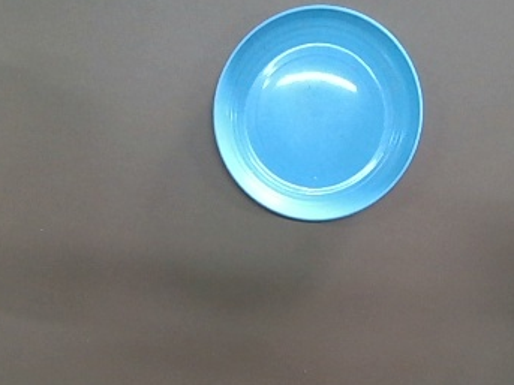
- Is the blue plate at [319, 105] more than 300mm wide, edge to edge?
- no
